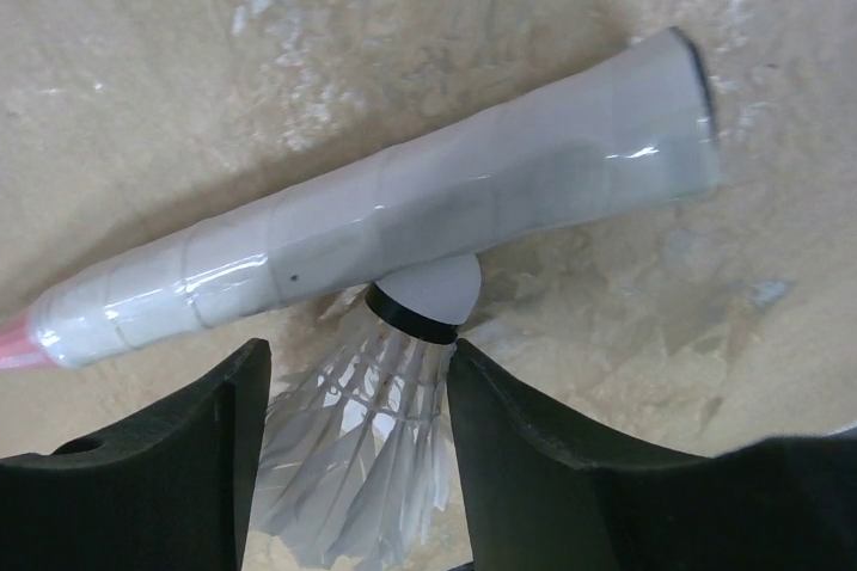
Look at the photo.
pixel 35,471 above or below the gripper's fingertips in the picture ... below
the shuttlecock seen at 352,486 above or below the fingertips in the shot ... below
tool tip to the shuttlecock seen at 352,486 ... 4 cm
